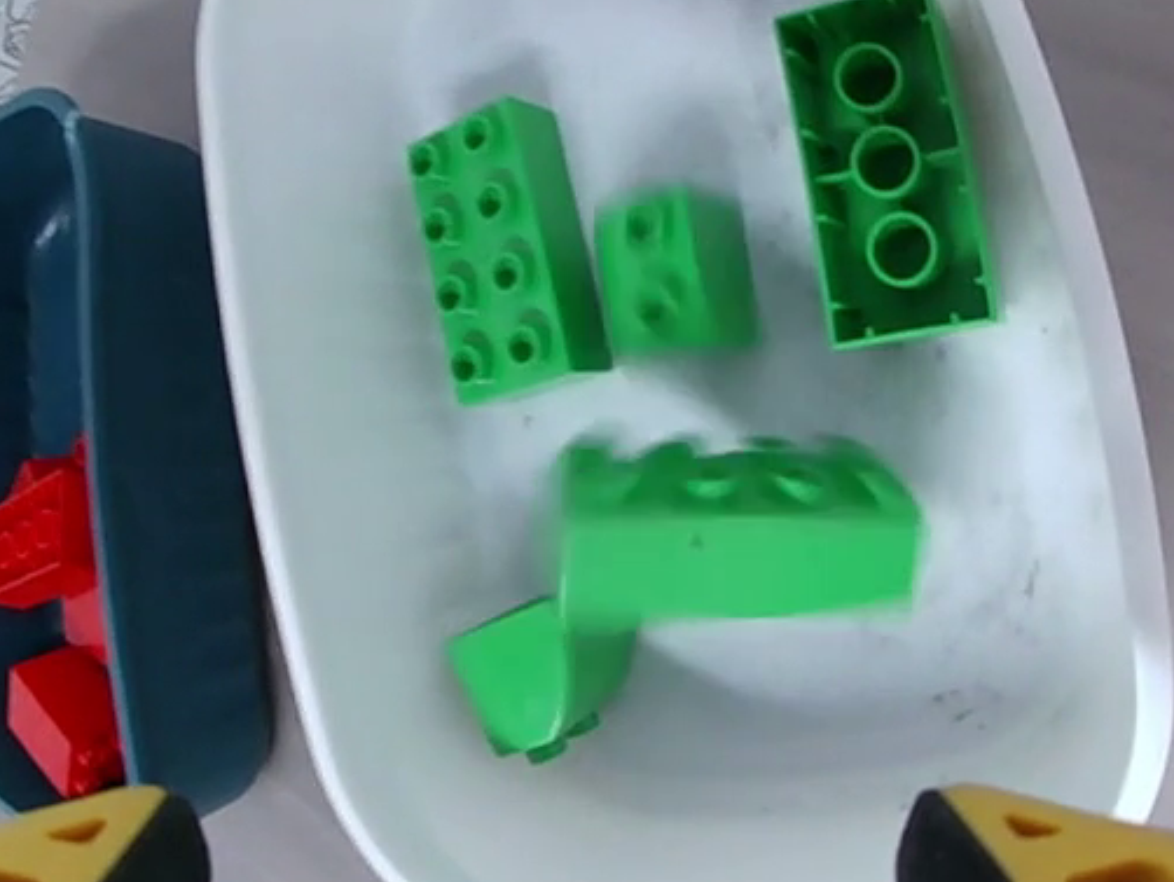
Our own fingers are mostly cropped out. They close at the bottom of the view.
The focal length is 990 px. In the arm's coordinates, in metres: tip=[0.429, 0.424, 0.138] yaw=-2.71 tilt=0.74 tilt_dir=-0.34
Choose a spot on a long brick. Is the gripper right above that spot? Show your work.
Long brick: pixel (742, 527)
Where the gripper would land: (895, 615)
Gap right in the picture ≈ -0.017 m
Gap up in the picture ≈ 0.022 m
Picture right, in the arm's axes = (cos(yaw), sin(yaw)) = (cos(-2.71), sin(-2.71)) = (-0.908, -0.418)
Picture up, in the arm's axes = (-sin(yaw), cos(yaw)) = (0.418, -0.908)
Move = gap right · picture right + gap up · picture up = -0.017 · (-0.908, -0.418) + 0.022 · (0.418, -0.908) = (0.025, -0.013) m
Target = tip + move = (0.429, 0.424) + (0.025, -0.013) = (0.454, 0.411) m
Length of the move = √(0.025² + (-0.013)²) = 0.028 m
Lined up (within 0.02 m)? 0.028 ≥ 0.02, so no
